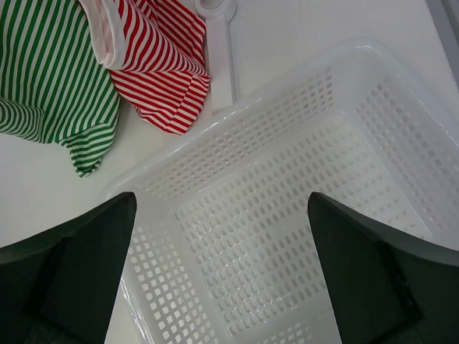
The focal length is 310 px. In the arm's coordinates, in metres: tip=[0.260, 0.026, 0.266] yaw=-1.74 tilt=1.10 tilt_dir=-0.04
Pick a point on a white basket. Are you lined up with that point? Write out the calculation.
White basket: at (222, 269)
Spot straight below the gripper: (271, 216)
Gap right in the picture ≈ -0.064 m
Gap up in the picture ≈ -0.066 m
Picture right, in the arm's axes = (cos(yaw), sin(yaw)) = (cos(-1.74), sin(-1.74)) = (-0.168, -0.986)
Picture up, in the arm's axes = (-sin(yaw), cos(yaw)) = (0.986, -0.168)
Move = gap right × picture right + gap up × picture up = -0.064 × (-0.168, -0.986) + (-0.066) × (0.986, -0.168) = (-0.054, 0.074) m
Goal = tip + move = (0.260, 0.026) + (-0.054, 0.074) = (0.206, 0.100) m
Length of the move = √((-0.054)² + 0.074²) = 0.092 m
Lined up (within 0.02 m)? 0.092 ≥ 0.02, so no
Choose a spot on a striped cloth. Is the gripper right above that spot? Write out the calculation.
Striped cloth: at (149, 38)
Spot straight below the gripper: (271, 216)
Gap right in the picture ≈ -0.088 m
Gap up in the picture ≈ 0.156 m
Picture right, in the arm's axes = (cos(yaw), sin(yaw)) = (cos(-1.74), sin(-1.74)) = (-0.168, -0.986)
Picture up, in the arm's axes = (-sin(yaw), cos(yaw)) = (0.986, -0.168)
Move = gap right × picture right + gap up × picture up = -0.088 × (-0.168, -0.986) + 0.156 × (0.986, -0.168) = (0.169, 0.061) m
Goal = tip + move = (0.260, 0.026) + (0.169, 0.061) = (0.429, 0.087) m
Length of the move = √(0.169² + 0.061²) = 0.180 m
Lined up (within 0.02 m)? 0.180 ≥ 0.02, so no
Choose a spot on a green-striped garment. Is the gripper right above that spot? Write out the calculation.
Green-striped garment: at (42, 89)
Spot straight below the gripper: (271, 216)
Gap right in the picture ≈ -0.268 m
Gap up in the picture ≈ 0.158 m
Picture right, in the arm's axes = (cos(yaw), sin(yaw)) = (cos(-1.74), sin(-1.74)) = (-0.168, -0.986)
Picture up, in the arm's axes = (-sin(yaw), cos(yaw)) = (0.986, -0.168)
Move = gap right × picture right + gap up × picture up = -0.268 × (-0.168, -0.986) + 0.158 × (0.986, -0.168) = (0.201, 0.238) m
Goal = tip + move = (0.260, 0.026) + (0.201, 0.238) = (0.461, 0.264) m
Length of the move = √(0.201² + 0.238²) = 0.312 m
Lined up (within 0.02 m)? 0.312 ≥ 0.02, so no
